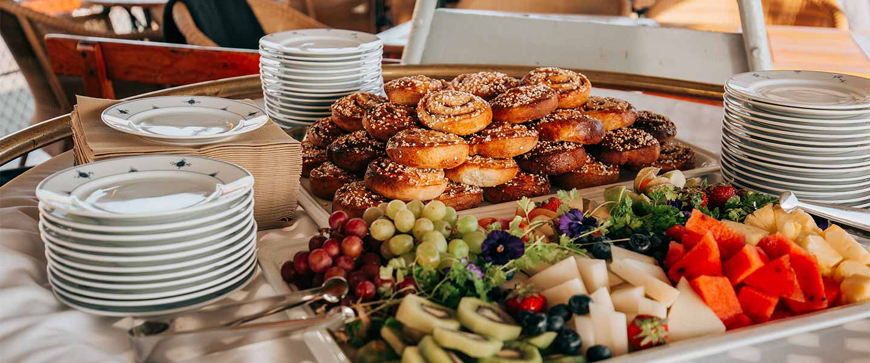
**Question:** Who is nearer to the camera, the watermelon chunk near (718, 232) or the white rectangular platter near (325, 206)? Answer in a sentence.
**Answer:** Measured from the camera, the closer of the watermelon chunk near (718, 232) and the white rectangular platter near (325, 206) is the watermelon chunk.

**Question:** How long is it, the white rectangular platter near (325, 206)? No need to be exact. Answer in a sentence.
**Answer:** Along its longest axis, the white rectangular platter near (325, 206) measures 471 mm.

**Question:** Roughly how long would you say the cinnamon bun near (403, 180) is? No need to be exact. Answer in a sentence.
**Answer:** From one end to the other, the cinnamon bun near (403, 180) is roughly 86 mm.

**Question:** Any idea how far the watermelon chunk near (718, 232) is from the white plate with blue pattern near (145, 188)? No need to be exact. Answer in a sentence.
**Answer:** The actual distance between the watermelon chunk near (718, 232) and the white plate with blue pattern near (145, 188) is close to 520 mm.

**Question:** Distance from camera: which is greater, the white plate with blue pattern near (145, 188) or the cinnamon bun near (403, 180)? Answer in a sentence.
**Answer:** When the white plate with blue pattern near (145, 188) and the cinnamon bun near (403, 180) are compared by camera distance, the farther is the cinnamon bun.

